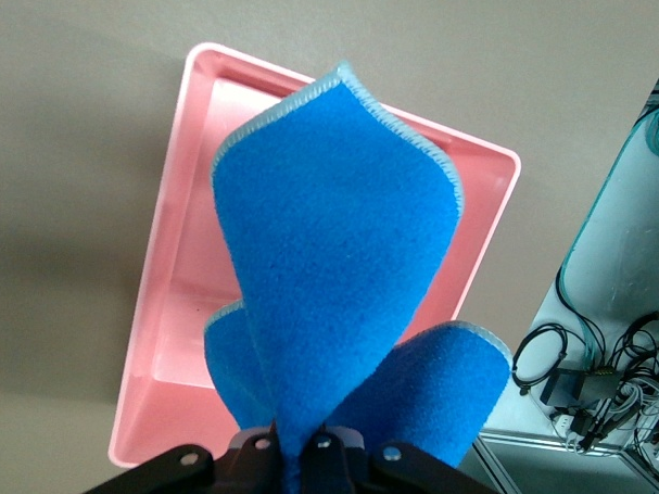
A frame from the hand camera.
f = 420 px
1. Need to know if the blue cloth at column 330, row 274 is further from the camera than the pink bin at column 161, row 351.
Nope
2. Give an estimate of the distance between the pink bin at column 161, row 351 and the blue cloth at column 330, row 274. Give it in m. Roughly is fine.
0.34 m
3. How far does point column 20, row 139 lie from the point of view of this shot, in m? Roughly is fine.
0.33 m
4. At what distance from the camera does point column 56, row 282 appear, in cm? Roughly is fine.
37 cm
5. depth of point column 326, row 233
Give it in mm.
134 mm
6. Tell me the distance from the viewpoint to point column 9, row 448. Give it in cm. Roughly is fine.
42 cm
